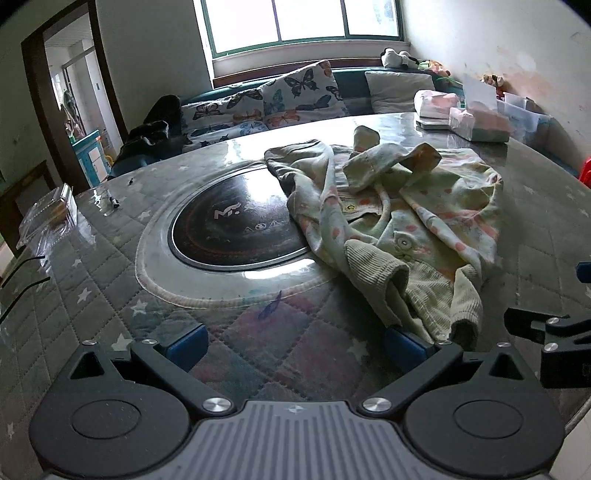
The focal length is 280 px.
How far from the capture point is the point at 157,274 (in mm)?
260

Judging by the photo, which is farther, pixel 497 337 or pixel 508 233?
pixel 508 233

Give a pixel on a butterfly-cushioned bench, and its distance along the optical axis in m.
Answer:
[281, 100], 1.648 m

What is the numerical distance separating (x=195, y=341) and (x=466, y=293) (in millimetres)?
149

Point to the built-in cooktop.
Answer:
[236, 222]

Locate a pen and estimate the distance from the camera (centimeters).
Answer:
[113, 201], 41.8 centimeters

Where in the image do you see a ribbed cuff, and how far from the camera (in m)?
[392,281], 0.150 m

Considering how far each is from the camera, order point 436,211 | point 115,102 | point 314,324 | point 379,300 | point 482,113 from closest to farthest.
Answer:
point 379,300 → point 314,324 → point 436,211 → point 482,113 → point 115,102

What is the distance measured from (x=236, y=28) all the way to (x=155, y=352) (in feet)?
9.736

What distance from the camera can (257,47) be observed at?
2068 mm

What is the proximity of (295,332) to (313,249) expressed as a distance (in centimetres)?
7.9

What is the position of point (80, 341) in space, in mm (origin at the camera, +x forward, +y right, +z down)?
(198, -212, 80)

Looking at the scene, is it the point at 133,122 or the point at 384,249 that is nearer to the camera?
the point at 384,249

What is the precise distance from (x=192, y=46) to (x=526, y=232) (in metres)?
2.214

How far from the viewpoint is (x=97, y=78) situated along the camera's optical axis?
2.544 m

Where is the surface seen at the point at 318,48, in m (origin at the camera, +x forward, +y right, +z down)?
(2.076, 0.201, -2.046)

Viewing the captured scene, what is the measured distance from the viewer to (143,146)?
1232mm

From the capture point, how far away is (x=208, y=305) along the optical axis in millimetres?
219

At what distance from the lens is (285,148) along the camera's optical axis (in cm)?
43.3

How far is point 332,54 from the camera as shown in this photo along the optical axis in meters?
2.128

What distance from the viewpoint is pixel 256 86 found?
1.678m
